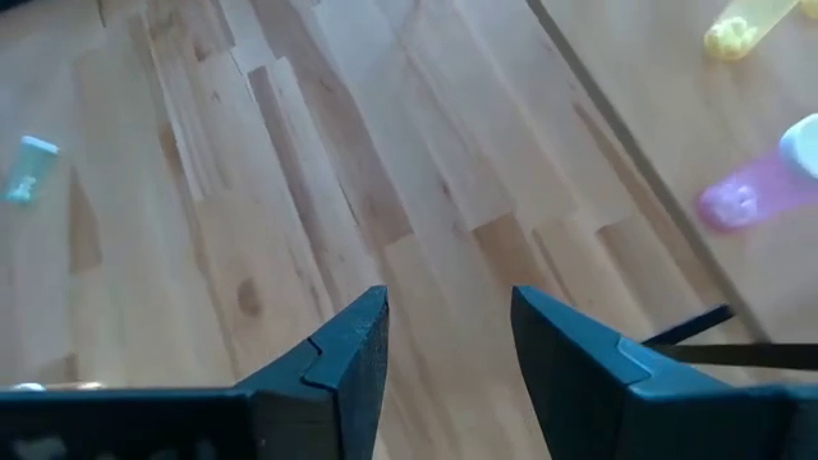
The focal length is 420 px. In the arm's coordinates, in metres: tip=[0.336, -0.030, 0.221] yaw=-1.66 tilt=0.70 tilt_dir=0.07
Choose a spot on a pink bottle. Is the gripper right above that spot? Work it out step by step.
Pink bottle: pixel (761, 188)
Going straight down, the gripper lands at: (470, 347)
Offset right in the picture ≈ 0.119 m
Offset up in the picture ≈ 0.050 m
Picture right, in the arm's axes = (cos(yaw), sin(yaw)) = (cos(-1.66), sin(-1.66)) = (-0.089, -0.996)
Picture up, in the arm's axes = (-sin(yaw), cos(yaw)) = (0.996, -0.089)
Move = offset right * picture right + offset up * picture up = 0.119 * (-0.089, -0.996) + 0.050 * (0.996, -0.089) = (0.039, -0.123) m
Goal = tip + move = (0.336, -0.030) + (0.039, -0.123) = (0.375, -0.153) m
Length of the move = sqrt(0.039^2 + (-0.123)^2) = 0.129 m
Lined up (within 0.02 m)? 0.129 >= 0.02, so no
